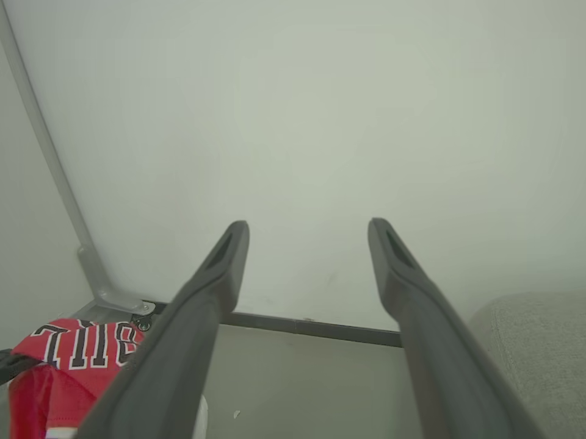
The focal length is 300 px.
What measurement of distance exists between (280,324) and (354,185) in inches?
16.79

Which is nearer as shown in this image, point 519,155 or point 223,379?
point 519,155

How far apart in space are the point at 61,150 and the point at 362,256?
0.78 metres

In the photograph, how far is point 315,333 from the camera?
76.7cm

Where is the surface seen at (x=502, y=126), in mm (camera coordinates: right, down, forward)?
(316, -140, 455)

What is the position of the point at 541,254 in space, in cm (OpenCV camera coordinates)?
(43.1, 6.1, 52.2)

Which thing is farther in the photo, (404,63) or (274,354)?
(274,354)

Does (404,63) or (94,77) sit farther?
(94,77)

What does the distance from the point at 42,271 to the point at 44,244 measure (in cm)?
6.7

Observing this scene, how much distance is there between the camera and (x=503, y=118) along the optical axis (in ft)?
1.48

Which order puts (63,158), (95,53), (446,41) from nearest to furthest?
(446,41)
(95,53)
(63,158)

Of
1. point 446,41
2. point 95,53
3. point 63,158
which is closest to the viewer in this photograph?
point 446,41

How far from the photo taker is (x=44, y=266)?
75.4 cm

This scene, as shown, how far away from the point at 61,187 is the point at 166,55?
481 mm

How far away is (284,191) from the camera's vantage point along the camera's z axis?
619mm

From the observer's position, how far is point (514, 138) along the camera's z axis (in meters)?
0.46

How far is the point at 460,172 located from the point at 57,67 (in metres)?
0.85

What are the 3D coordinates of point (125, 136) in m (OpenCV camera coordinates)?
(-0.377, -0.186, 0.681)

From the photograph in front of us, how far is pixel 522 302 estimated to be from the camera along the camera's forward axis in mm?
355

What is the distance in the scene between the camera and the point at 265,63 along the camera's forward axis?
521mm

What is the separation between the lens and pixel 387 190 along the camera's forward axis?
555 mm

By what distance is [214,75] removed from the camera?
0.56m

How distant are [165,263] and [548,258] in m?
0.84
